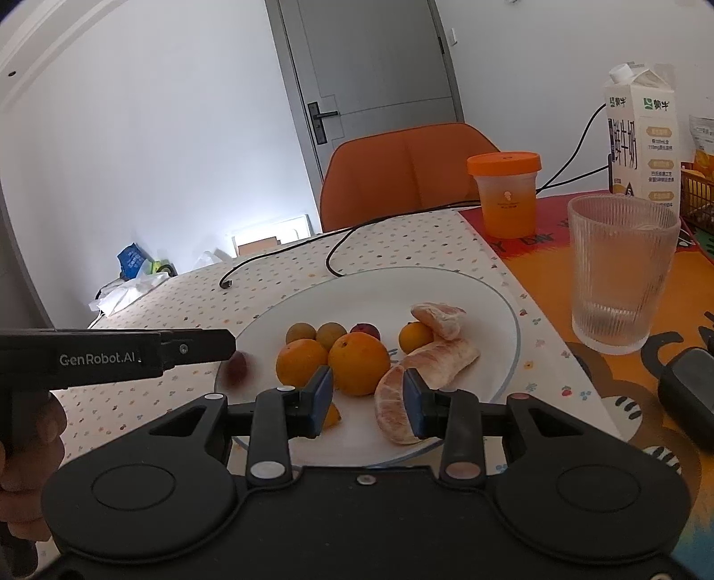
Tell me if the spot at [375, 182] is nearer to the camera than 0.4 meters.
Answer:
No
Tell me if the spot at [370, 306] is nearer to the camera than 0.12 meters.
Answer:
No
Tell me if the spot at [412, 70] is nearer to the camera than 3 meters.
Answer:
Yes
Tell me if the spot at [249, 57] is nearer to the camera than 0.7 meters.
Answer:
No
